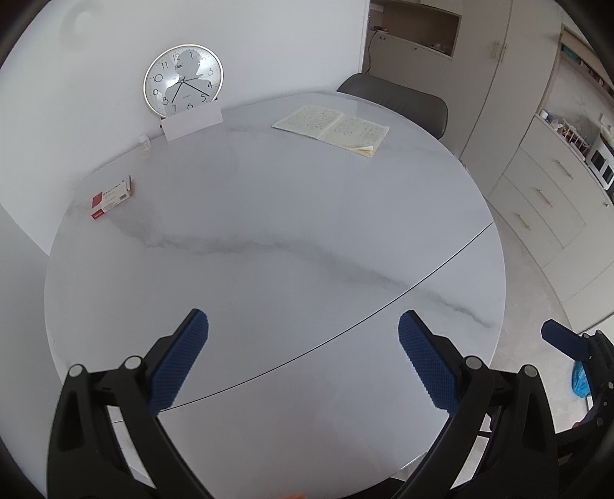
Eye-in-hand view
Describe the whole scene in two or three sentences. A large white table with grey marble-like veining fills most of the view, with an open notebook, a clock, a white rectangular item and a small red-and-white box near its far side. A dark chair and pale cabinets with drawers stand behind it. Black gripper fingers with blue pads reach in from the bottom of the picture.
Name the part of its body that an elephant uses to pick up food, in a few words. Its trunk
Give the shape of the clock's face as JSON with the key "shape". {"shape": "round"}
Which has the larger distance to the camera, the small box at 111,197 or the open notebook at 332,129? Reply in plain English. The farther one is the open notebook.
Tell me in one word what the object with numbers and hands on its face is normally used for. Timekeeping
